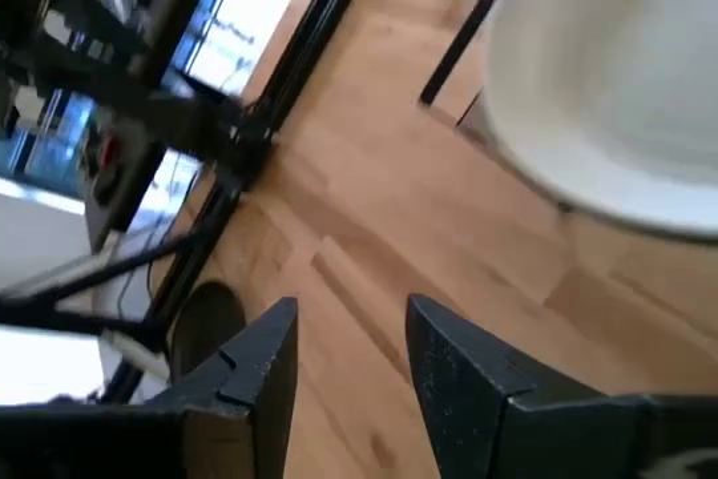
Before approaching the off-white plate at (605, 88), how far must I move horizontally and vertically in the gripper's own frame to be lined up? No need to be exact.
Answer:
11 cm right, 5 cm up
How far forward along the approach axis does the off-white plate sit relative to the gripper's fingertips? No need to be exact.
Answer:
approximately 9 cm
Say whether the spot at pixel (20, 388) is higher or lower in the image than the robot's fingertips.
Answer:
lower
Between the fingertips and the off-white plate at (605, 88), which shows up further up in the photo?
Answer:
the off-white plate at (605, 88)
